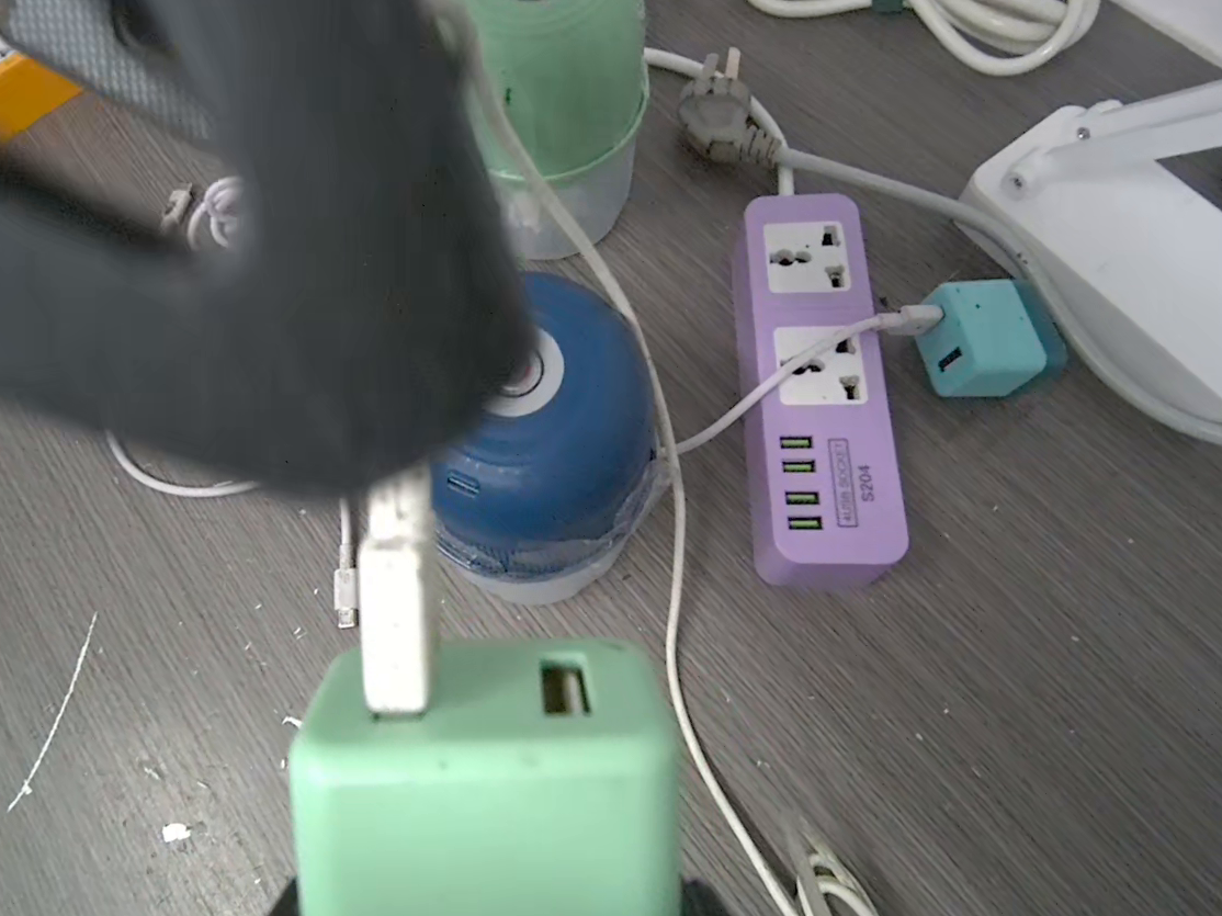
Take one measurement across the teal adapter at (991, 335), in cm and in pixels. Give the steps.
Real size ≈ 4.5 cm
Edge pixels: (991, 279), (991, 398)
Size in the image = 398 - 279 = 119 px
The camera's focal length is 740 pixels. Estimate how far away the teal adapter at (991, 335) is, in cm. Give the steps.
Depth = focal length * real size / size in the image = 740 * 4.5 / 119 = 28.0 cm
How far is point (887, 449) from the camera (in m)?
0.282
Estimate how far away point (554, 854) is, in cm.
6.9
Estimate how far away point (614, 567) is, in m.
0.311
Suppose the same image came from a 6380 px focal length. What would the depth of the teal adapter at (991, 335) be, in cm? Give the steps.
Depth = focal length * real size / size in the image = 6380 * 4.5 / 119 = 241.3 cm
